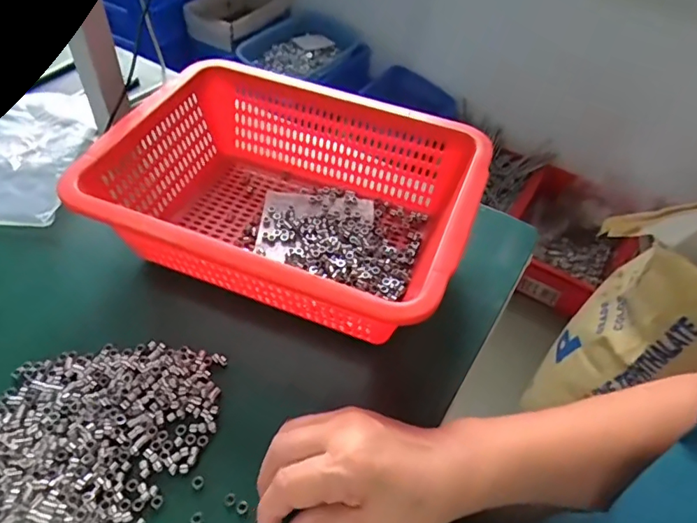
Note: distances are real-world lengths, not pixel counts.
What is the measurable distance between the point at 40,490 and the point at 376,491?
22.1cm

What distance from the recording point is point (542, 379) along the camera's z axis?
1.17 meters

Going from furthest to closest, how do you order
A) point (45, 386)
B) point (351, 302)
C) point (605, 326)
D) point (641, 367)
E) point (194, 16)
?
point (194, 16)
point (605, 326)
point (641, 367)
point (45, 386)
point (351, 302)

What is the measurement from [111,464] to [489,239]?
371mm

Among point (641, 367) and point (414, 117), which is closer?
point (414, 117)

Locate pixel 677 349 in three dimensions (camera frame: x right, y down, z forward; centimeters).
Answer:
(52.0, 13.9, 83.3)

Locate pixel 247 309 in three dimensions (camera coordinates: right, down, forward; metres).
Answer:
(-0.086, 0.041, 0.448)

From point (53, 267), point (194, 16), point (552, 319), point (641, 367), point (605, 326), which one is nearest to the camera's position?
point (53, 267)

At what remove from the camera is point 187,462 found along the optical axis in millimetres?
365

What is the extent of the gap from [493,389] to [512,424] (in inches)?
54.70

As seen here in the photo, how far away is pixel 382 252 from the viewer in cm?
49.4

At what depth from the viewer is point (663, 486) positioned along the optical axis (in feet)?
0.79

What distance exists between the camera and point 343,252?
492 millimetres

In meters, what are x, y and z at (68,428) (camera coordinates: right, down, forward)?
(-0.197, 0.118, 0.372)

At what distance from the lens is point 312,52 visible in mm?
1853

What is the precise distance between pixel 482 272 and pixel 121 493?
0.34 m

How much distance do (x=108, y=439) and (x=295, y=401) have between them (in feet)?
0.43

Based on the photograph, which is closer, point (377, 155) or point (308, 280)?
point (308, 280)

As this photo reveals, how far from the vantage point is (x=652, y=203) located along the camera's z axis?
1.64m

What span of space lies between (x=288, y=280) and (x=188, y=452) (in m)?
0.14

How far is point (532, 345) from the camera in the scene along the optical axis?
5.053ft

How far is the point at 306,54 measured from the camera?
1827 millimetres

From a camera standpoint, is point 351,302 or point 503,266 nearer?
point 351,302
